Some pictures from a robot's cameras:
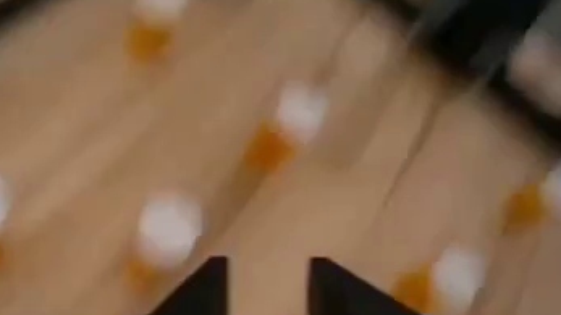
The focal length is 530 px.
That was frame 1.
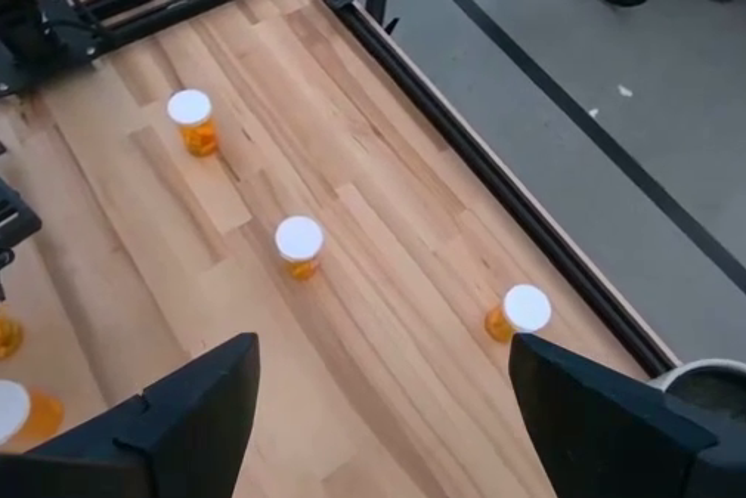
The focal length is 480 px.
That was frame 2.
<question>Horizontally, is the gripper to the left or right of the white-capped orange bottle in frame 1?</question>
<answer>left</answer>
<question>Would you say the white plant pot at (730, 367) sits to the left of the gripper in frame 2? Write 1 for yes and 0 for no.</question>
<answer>0</answer>
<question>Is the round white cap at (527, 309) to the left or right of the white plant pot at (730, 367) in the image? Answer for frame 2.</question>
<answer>left</answer>
